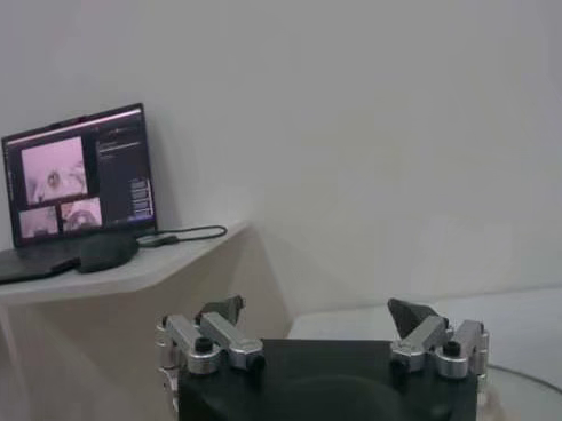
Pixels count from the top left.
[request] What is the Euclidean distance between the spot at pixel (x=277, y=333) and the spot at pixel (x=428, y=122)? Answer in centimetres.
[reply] about 48.6 cm
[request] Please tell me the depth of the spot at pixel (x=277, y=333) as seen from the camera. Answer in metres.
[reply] about 0.747 m
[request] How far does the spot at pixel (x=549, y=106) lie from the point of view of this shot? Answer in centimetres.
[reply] about 59.5 cm
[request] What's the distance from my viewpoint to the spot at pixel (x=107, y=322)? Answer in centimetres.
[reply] about 83.9 cm
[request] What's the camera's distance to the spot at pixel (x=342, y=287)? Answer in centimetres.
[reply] about 70.8 cm
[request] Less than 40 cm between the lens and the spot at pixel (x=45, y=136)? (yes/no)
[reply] no
